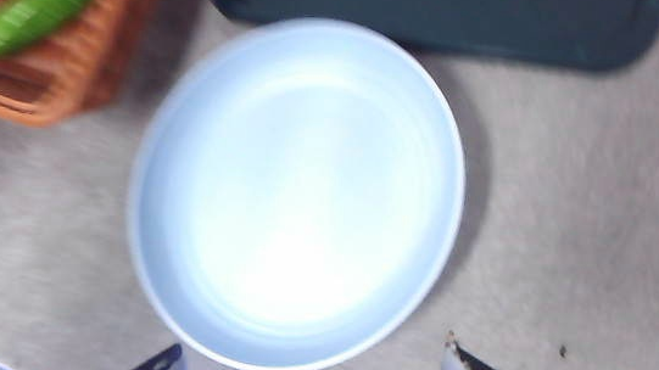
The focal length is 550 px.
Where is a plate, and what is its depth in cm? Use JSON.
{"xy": [295, 192], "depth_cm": 33.1}
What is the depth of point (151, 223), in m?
0.355
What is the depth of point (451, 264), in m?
0.292
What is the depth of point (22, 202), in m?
0.409
